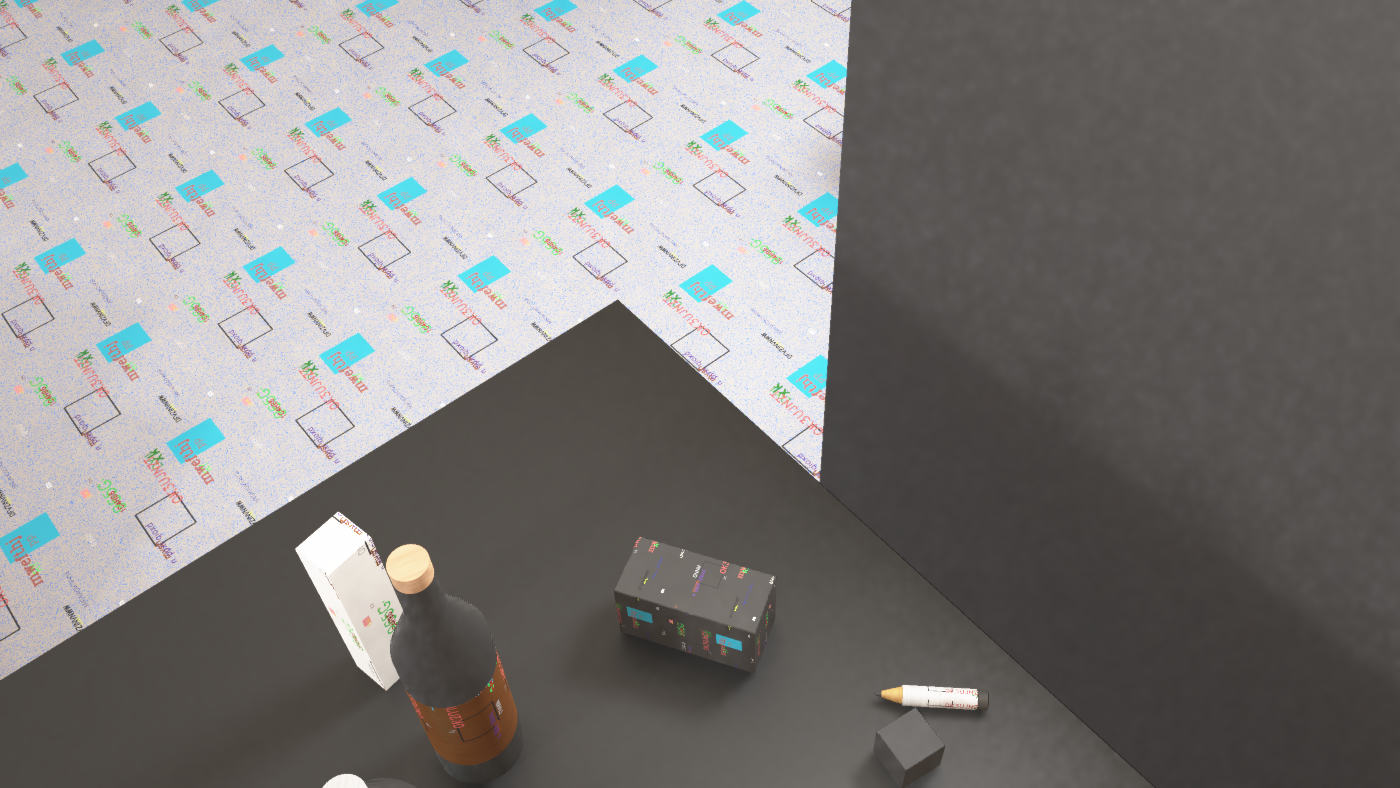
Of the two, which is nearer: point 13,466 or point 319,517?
point 319,517

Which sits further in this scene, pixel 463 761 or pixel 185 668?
pixel 185 668

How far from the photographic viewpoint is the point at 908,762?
1.059 m

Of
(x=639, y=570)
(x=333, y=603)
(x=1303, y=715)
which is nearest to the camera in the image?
(x=333, y=603)

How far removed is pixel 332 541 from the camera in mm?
1020

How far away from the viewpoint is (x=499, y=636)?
46.86 inches

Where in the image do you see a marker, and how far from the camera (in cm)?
[938, 697], 111.9 cm

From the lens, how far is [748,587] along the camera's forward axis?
112.7 cm

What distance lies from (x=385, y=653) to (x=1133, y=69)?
845mm

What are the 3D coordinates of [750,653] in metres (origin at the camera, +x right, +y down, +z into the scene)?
(0.044, 0.228, 1.130)

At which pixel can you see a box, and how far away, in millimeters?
(696,604), 1118 millimeters

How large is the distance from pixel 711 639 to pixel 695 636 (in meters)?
0.016

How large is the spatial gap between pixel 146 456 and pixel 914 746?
1.756 m

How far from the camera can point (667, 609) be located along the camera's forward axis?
1.121m

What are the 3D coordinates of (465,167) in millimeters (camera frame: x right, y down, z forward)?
(-512, -495, 2812)

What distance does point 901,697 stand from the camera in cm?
112.3

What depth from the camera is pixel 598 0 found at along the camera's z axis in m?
3.181

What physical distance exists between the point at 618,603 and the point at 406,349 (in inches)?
57.36

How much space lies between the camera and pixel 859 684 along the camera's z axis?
114.8cm
